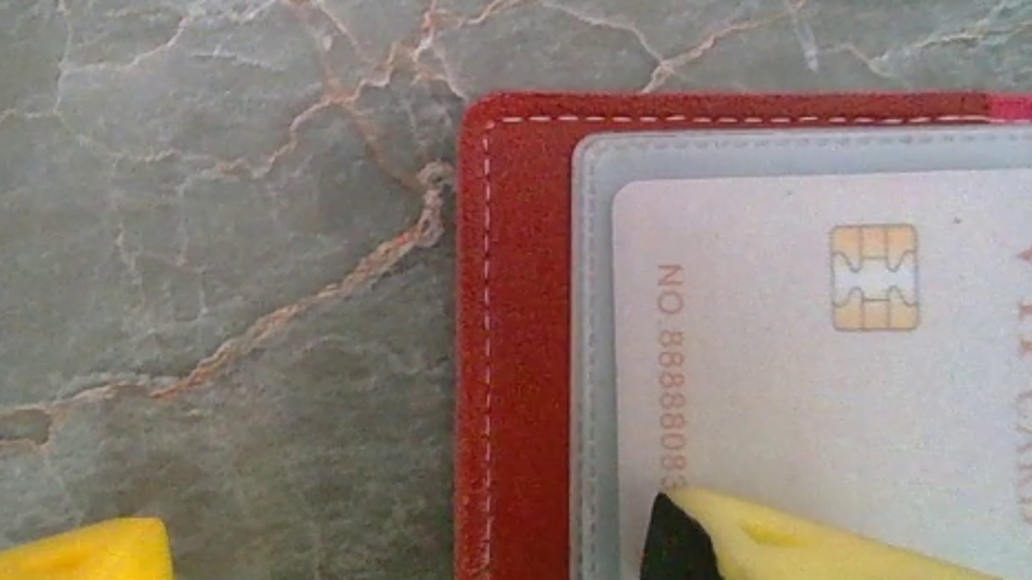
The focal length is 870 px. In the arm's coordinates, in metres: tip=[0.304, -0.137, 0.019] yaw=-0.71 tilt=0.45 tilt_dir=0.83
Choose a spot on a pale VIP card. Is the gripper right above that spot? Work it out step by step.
Pale VIP card: pixel (875, 324)
Where the gripper would land: (409, 506)
Offset right in the image ≈ 0.051 m
Offset up in the image ≈ 0.022 m
Image right, in the arm's axes = (cos(yaw), sin(yaw)) = (cos(-0.71), sin(-0.71)) = (0.758, -0.652)
Image up, in the arm's axes = (-sin(yaw), cos(yaw)) = (0.652, 0.758)
Move = offset right × image right + offset up × image up = 0.051 × (0.758, -0.652) + 0.022 × (0.652, 0.758) = (0.053, -0.017) m
Target = tip + move = (0.304, -0.137) + (0.053, -0.017) = (0.357, -0.154) m
Distance to move = √(0.053² + (-0.017)²) = 0.056 m
Lined up (within 0.02 m)? 0.056 ≥ 0.02, so no
